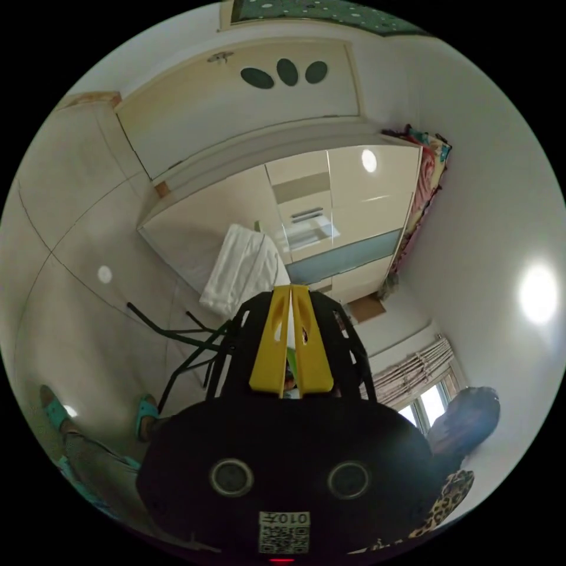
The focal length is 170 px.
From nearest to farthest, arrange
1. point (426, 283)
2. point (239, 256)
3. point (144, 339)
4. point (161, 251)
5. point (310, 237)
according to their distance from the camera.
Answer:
point (239, 256) < point (144, 339) < point (161, 251) < point (310, 237) < point (426, 283)

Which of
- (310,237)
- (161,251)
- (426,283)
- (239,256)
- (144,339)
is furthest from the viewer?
(426,283)

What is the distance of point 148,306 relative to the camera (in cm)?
90.1

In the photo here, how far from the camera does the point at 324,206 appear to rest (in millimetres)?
1229

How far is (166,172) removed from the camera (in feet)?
3.405

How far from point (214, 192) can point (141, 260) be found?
70.1cm

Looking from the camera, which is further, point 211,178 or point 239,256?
point 211,178

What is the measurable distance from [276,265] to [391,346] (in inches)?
128.21

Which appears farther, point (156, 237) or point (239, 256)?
point (156, 237)

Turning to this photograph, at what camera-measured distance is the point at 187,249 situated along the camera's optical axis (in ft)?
3.795

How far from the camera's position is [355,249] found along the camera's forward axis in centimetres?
179.9

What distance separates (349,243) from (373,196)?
0.578 meters

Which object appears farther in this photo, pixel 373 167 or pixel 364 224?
pixel 364 224

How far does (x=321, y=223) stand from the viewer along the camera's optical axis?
1366 mm

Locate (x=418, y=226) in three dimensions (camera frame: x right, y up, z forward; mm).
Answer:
(1943, 903, 1837)

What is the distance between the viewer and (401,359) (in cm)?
242.3

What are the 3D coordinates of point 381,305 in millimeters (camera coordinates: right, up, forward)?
(2008, -332, 3116)

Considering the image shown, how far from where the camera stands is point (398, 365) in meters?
2.266

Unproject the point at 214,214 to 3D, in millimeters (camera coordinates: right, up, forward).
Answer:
(-485, 514, 1017)

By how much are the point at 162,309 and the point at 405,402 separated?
12.185ft

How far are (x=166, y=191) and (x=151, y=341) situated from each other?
1.329 m

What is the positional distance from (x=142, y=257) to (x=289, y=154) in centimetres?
123.2

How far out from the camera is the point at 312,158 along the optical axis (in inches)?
35.01
